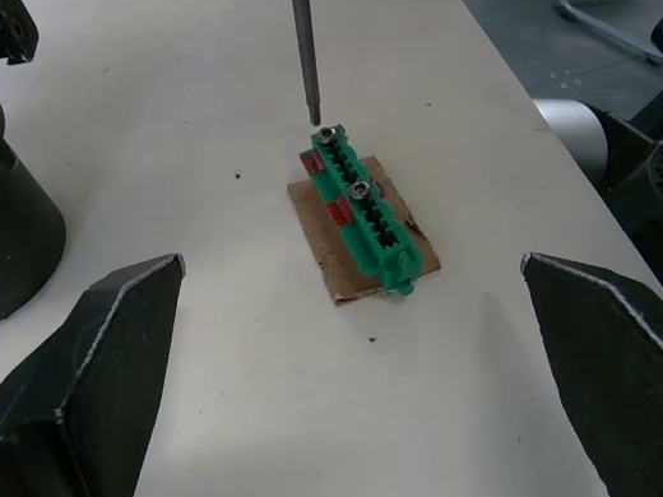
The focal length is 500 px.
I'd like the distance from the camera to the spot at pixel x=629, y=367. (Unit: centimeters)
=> It's roughly 7.1 centimeters from the lens.
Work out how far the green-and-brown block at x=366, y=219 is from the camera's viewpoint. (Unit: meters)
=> Looks like 0.119 meters.
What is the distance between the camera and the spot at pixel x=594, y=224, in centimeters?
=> About 13.2 centimeters from the camera.
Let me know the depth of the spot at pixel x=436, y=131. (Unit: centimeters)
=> Looks like 15.5 centimeters.
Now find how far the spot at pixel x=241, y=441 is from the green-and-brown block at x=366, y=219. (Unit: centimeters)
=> That's roughly 5.7 centimeters.
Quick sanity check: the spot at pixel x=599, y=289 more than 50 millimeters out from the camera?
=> yes
